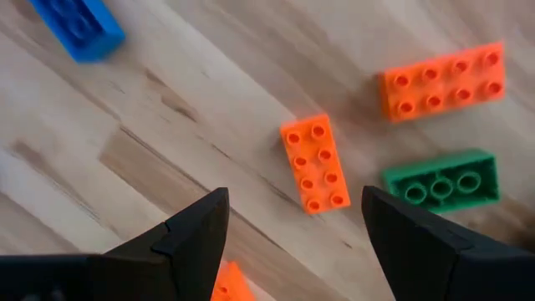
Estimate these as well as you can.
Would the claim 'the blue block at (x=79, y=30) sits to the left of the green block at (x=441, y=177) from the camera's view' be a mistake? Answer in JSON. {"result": "no"}
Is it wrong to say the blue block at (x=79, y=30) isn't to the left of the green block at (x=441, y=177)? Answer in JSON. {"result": "yes"}
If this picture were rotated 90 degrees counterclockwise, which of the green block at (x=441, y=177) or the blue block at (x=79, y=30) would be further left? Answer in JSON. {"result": "the blue block"}
